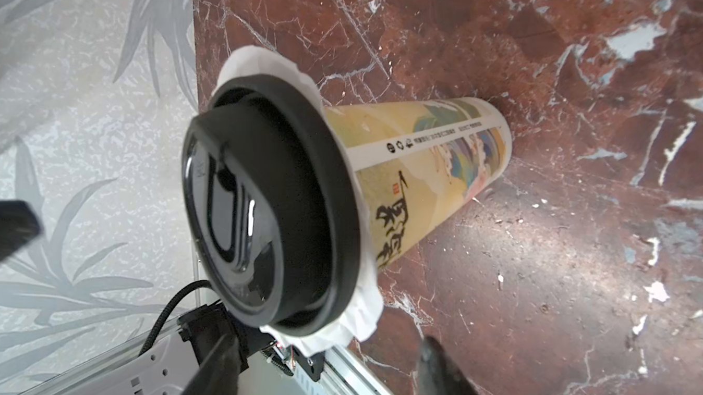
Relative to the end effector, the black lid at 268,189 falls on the left.
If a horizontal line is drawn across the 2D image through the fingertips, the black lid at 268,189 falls above it.
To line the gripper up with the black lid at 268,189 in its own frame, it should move 2 centimeters to the left and 4 centimeters up.
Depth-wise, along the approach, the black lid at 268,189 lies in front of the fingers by 2 centimeters.
